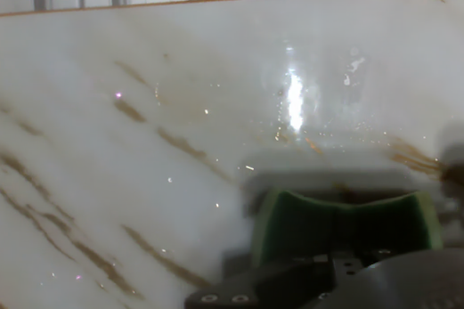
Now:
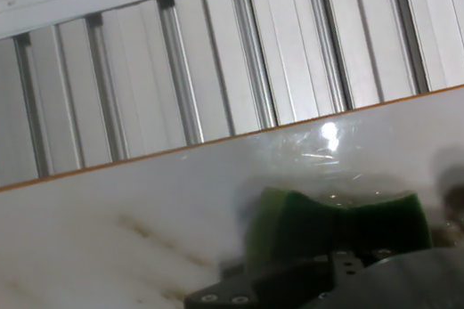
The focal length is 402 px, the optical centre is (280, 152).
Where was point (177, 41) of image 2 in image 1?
out of view
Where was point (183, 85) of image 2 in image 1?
out of view
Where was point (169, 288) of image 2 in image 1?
out of view
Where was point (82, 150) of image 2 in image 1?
out of view
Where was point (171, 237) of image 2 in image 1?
[4, 100]
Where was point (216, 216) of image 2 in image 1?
[52, 86]
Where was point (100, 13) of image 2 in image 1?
out of view
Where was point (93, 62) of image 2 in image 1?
out of view
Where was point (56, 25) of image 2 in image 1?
out of view
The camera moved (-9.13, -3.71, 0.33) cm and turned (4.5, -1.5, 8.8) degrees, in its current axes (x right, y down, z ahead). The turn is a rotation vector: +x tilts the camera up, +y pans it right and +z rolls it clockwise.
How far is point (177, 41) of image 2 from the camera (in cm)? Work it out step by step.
Match in image 1: out of view, so can't triangulate
Depth: about 24.4 cm
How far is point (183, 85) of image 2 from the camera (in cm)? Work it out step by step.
Match in image 1: out of view, so can't triangulate
Depth: about 24.2 cm
